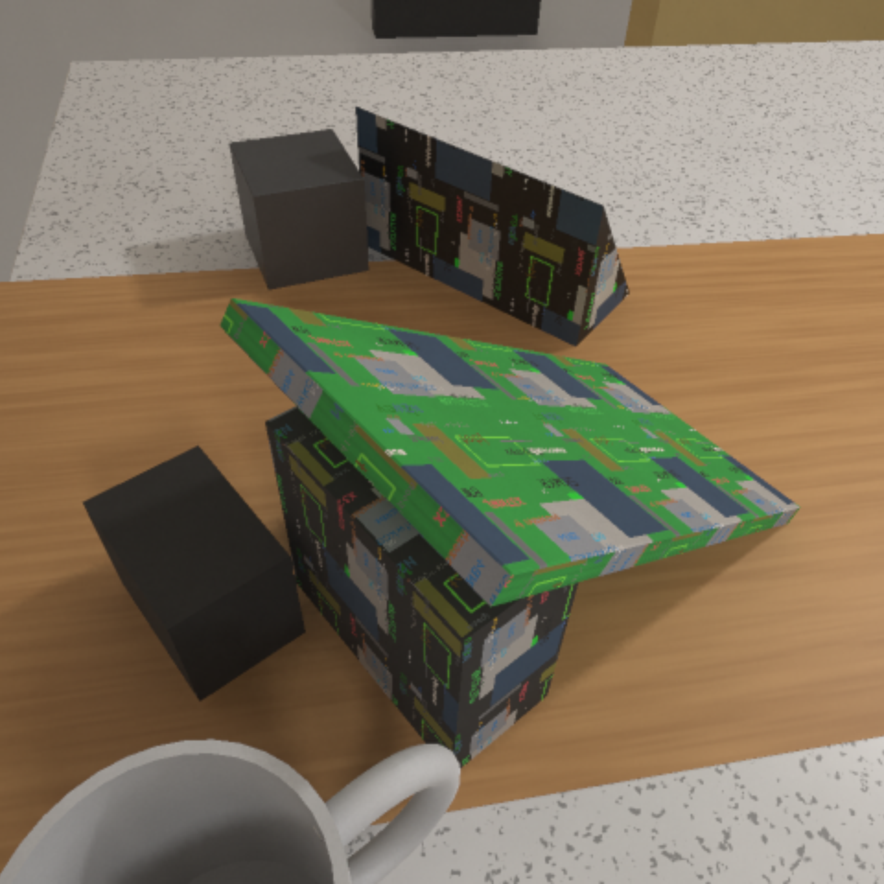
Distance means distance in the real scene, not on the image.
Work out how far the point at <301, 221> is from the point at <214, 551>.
207 mm
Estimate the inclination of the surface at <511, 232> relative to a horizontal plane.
90°
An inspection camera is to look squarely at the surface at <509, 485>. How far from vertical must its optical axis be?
34°
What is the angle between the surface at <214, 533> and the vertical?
90°
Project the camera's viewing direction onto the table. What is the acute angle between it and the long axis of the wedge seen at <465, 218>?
55°
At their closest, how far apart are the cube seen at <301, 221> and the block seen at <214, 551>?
154 mm
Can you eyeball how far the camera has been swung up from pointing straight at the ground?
43°
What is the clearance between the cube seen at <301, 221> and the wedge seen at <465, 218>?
5 mm
